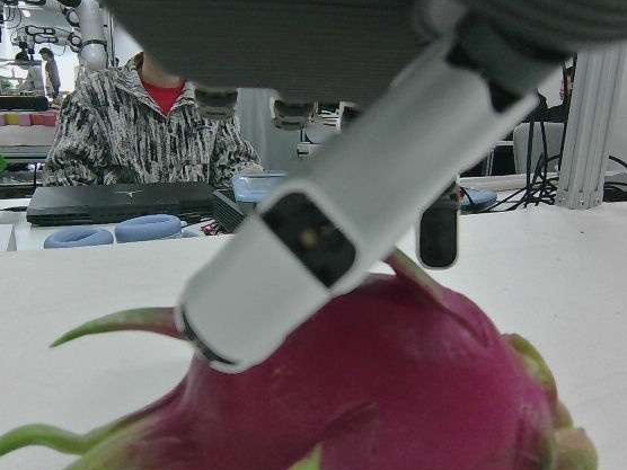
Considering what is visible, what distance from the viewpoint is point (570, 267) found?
50.6 cm

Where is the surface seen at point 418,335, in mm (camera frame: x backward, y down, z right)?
(-154, 29, 31)

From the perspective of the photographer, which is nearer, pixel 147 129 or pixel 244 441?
pixel 244 441

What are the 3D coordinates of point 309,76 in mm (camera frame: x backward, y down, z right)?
(-89, -27, -1)

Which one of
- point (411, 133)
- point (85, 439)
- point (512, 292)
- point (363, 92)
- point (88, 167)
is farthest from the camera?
point (88, 167)

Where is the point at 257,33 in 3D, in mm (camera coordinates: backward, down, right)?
(-80, -31, -9)

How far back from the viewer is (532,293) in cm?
44.0

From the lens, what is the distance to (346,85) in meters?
0.092

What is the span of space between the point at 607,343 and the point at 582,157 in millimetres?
472

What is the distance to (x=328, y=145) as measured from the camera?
73 mm

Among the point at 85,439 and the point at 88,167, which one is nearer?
the point at 85,439

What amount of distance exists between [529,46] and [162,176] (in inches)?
58.04

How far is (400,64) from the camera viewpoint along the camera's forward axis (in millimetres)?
87

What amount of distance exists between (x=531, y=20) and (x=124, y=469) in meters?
0.137

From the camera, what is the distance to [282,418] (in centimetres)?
14.0

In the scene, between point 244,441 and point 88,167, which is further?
point 88,167

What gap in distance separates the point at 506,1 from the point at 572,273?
48.7cm

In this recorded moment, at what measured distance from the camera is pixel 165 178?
1.466 metres

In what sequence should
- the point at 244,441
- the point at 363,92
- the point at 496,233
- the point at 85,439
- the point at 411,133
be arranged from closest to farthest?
1. the point at 411,133
2. the point at 363,92
3. the point at 244,441
4. the point at 85,439
5. the point at 496,233

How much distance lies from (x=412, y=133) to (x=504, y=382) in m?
0.108

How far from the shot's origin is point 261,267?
71 millimetres

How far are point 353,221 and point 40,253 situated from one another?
0.504 m

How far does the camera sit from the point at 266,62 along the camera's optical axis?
86mm
